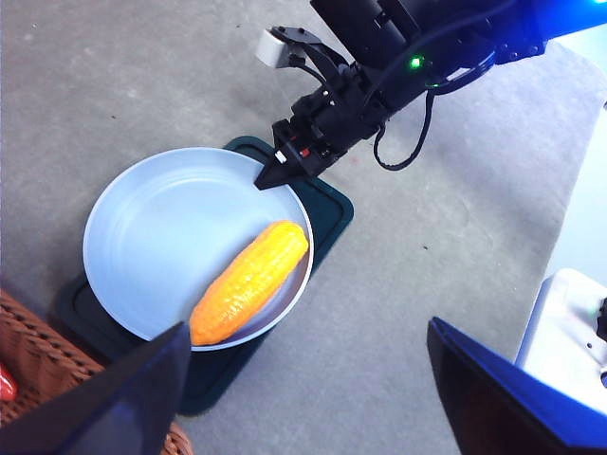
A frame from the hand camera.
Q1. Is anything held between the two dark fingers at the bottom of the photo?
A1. No, nothing.

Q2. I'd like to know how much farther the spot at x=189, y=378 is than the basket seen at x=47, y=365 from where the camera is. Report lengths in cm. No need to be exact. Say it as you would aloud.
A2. Six centimetres.

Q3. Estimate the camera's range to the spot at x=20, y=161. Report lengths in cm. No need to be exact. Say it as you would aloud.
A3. Forty-three centimetres.

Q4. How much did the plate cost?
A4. I can't tell the plate's price from a photo.

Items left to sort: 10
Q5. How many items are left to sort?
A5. 10 items

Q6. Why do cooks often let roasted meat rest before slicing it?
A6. Resting helps the meat keep more of its juices when it's cut.

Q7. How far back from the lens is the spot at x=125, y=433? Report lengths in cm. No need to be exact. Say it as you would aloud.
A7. Nine centimetres.

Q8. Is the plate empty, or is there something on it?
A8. There's something on it.

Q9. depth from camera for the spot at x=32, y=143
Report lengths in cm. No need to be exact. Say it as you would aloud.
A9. Forty-five centimetres.

